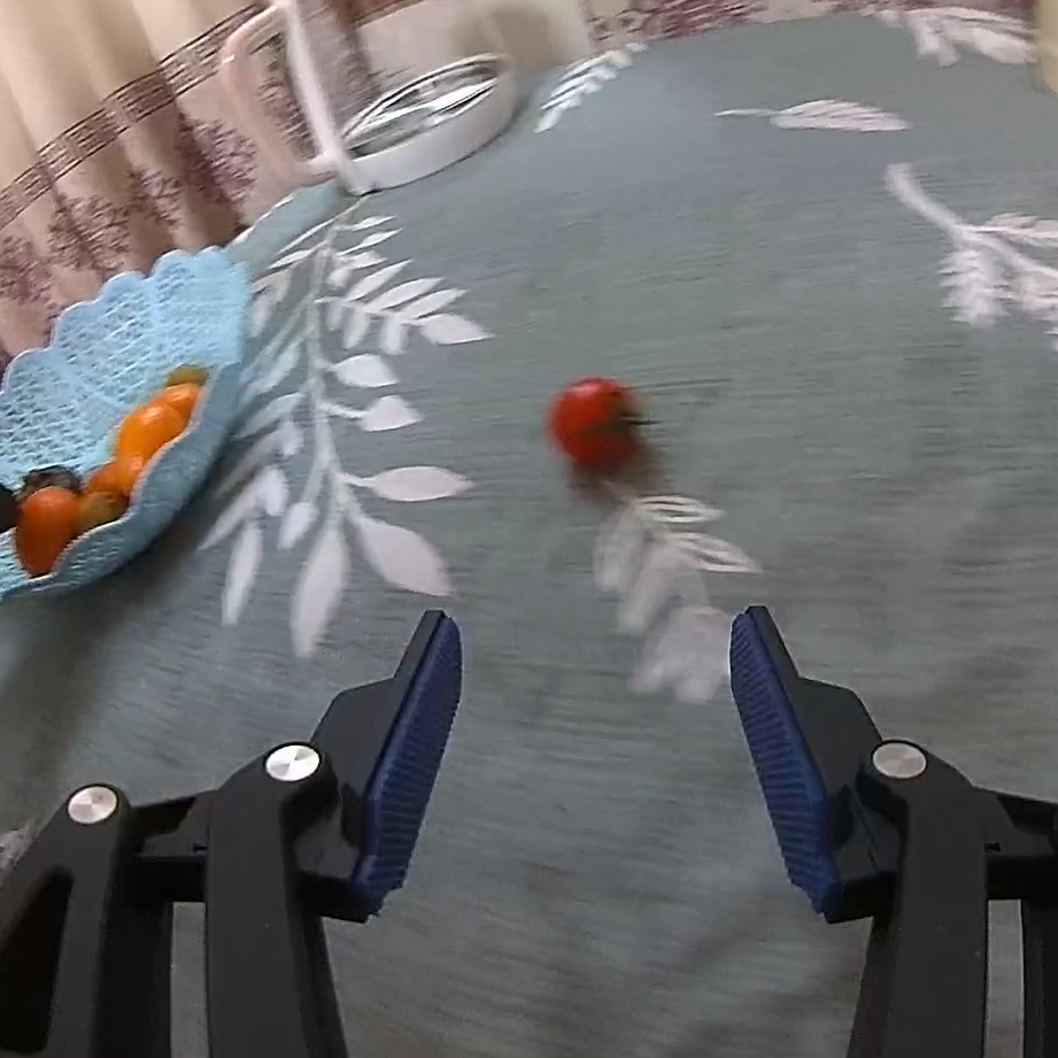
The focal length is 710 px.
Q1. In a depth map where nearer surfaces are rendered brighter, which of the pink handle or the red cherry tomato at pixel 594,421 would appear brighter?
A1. the red cherry tomato

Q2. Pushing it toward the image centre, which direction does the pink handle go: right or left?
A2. right

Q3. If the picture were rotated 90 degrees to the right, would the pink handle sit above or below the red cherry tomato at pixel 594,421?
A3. above

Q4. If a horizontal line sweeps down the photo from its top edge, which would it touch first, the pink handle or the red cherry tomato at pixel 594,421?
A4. the pink handle

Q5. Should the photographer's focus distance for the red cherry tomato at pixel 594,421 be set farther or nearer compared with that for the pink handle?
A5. nearer

